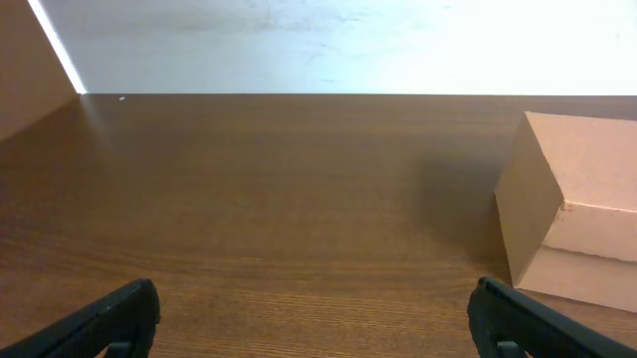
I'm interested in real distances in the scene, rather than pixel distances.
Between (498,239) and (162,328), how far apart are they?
31.2 cm

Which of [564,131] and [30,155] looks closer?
[564,131]

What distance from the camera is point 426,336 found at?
0.243m

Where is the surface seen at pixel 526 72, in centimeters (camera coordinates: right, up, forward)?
(35.8, 18.8, 55.8)

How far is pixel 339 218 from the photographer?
347 mm

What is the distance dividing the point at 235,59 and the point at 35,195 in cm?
37.0

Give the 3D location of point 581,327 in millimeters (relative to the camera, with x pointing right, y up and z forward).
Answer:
(52, -30, 64)

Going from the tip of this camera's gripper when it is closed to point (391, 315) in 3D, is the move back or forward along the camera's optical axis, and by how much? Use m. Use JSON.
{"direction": "forward", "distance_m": 0.161}

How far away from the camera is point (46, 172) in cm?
43.8

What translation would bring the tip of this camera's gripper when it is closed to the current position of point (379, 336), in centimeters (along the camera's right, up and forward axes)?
(4.6, -8.5, 14.9)

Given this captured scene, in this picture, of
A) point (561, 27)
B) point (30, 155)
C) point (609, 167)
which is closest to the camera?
point (609, 167)

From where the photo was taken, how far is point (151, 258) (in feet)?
1.023

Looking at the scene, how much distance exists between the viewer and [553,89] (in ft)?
1.874

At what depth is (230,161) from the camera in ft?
1.450

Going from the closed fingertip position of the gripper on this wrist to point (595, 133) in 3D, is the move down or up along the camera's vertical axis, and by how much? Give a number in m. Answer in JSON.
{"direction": "up", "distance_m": 0.072}

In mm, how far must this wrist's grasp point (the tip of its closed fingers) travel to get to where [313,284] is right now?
196

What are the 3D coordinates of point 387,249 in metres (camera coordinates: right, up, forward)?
(0.064, -0.067, 0.311)

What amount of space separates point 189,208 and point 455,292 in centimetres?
28.8

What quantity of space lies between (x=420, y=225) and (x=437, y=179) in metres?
0.086

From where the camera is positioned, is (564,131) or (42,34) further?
(42,34)

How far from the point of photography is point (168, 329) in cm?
25.3

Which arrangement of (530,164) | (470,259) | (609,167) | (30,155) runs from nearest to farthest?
(609,167)
(530,164)
(470,259)
(30,155)

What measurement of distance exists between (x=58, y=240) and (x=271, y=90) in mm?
415

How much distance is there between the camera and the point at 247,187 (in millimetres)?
396

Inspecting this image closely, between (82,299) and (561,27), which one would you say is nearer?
(82,299)

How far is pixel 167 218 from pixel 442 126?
0.406m

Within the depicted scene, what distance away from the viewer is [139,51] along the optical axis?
1.980 ft
